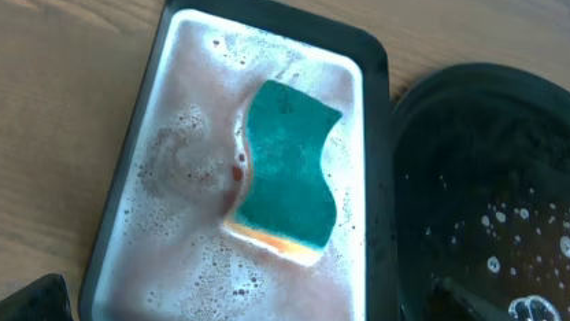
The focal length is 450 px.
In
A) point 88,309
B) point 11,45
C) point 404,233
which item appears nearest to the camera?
point 88,309

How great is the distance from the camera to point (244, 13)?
0.361 m

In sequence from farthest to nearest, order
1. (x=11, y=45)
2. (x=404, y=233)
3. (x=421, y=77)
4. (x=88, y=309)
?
1. (x=421, y=77)
2. (x=404, y=233)
3. (x=11, y=45)
4. (x=88, y=309)

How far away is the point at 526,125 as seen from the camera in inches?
18.16

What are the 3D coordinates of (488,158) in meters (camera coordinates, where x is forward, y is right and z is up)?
(0.422, 0.185, 0.002)

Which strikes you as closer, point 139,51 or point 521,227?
point 139,51

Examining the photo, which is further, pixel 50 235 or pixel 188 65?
pixel 188 65

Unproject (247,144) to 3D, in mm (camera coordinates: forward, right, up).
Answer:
(313, -27, 11)

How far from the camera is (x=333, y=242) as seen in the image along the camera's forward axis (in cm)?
31.7

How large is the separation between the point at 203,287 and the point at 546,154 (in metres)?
0.365

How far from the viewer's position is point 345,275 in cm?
31.0

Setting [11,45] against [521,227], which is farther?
[521,227]

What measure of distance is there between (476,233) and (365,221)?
111mm

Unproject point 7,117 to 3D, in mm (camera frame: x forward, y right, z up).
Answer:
(277, -182, 28)

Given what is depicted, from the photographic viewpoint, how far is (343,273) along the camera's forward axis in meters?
0.310

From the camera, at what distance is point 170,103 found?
315mm

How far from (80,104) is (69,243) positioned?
0.098m

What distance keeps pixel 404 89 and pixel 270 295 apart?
0.240m

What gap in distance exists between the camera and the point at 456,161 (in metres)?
0.405

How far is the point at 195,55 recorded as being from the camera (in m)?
0.340

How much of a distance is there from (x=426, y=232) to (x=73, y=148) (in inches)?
10.60

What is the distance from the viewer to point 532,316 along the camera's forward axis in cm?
36.4

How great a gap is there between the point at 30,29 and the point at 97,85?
0.219 ft
